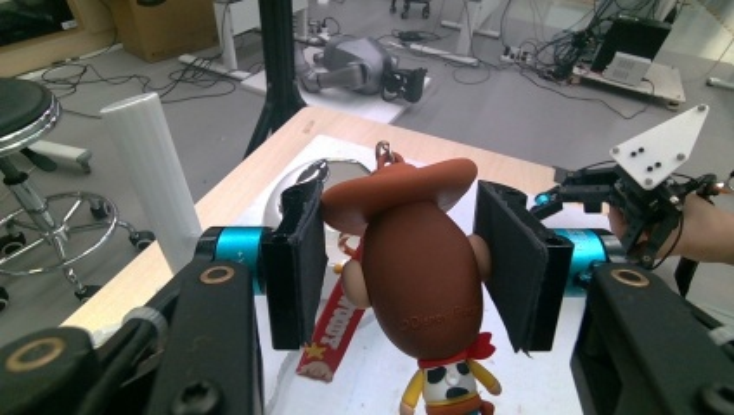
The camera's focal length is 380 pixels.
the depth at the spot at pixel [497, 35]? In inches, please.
About 122.0in.
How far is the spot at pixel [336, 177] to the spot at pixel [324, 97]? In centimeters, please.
About 170.4cm.
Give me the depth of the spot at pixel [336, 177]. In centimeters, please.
About 36.7cm.
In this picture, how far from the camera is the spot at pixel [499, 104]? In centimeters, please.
About 217.8cm.
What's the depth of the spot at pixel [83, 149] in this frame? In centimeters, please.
About 140.5cm.
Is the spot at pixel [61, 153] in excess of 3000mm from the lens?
No.
